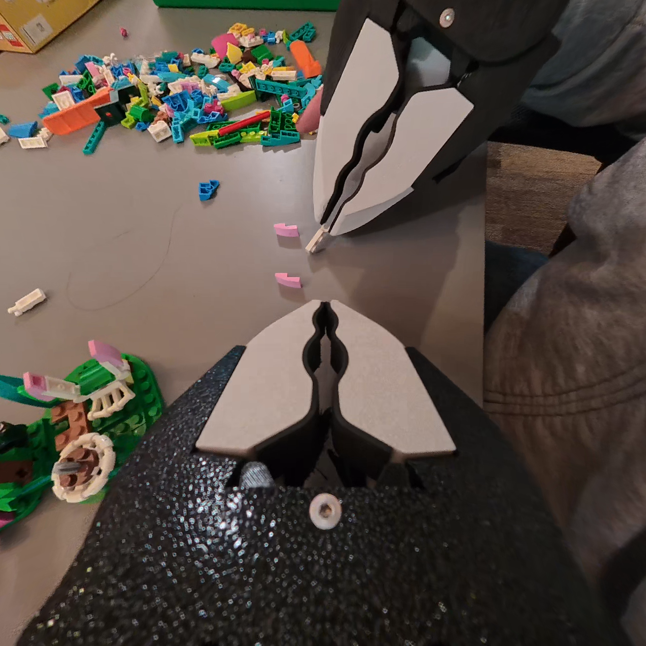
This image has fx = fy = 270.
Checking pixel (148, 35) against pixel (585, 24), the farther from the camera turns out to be pixel (148, 35).
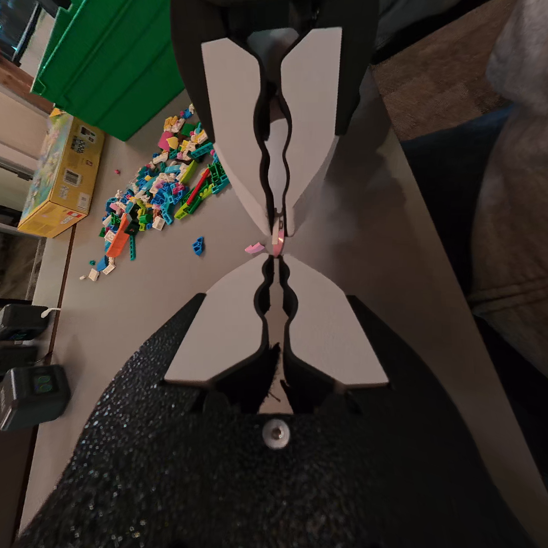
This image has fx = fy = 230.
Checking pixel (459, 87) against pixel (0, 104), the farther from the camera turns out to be pixel (0, 104).
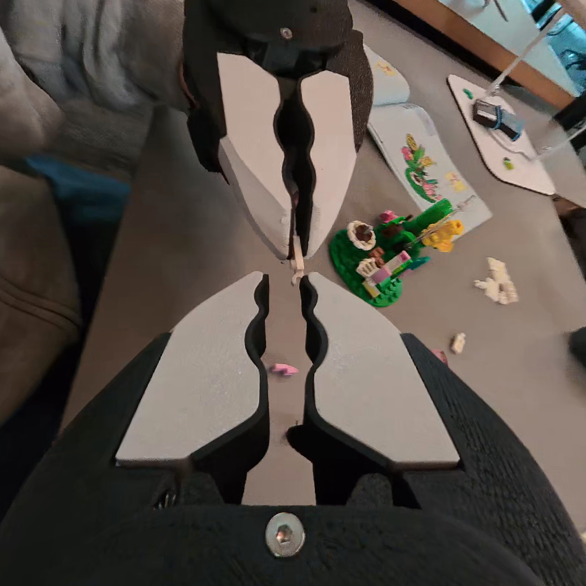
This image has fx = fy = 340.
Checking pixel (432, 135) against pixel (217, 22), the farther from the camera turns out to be pixel (432, 135).
